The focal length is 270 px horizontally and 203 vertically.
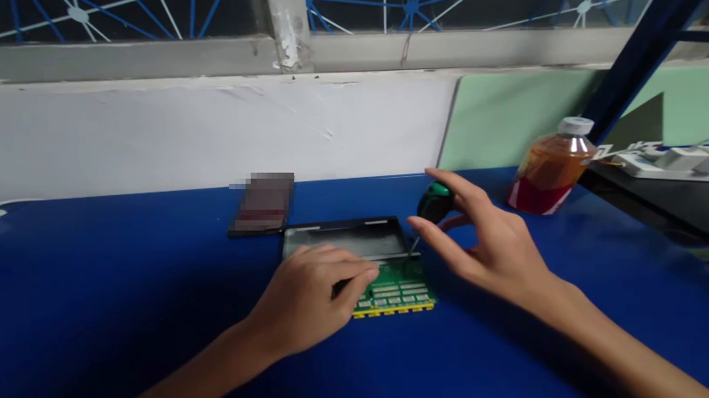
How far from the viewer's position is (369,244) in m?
0.38

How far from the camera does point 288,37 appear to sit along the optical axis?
1.084ft

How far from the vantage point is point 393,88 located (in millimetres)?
364

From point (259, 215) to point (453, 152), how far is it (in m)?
0.36

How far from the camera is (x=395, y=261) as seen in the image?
1.103 feet

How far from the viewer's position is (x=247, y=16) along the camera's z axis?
319mm

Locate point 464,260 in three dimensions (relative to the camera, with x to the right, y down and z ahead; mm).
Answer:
(83, 59, 225)

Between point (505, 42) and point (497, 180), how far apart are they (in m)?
0.33

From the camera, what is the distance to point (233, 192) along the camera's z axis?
0.39 m

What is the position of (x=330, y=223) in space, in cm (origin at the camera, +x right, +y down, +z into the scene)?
(-3.3, 4.1, 37.5)

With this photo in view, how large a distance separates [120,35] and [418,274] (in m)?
0.58

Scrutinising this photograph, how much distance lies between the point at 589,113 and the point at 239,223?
59.0 centimetres

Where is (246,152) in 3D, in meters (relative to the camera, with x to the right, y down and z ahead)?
(-0.181, -0.102, 0.429)

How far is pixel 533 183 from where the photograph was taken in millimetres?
370

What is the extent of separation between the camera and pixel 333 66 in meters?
0.41

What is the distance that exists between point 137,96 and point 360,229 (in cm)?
40.5

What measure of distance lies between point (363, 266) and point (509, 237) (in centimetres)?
13.5

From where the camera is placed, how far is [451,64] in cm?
42.3
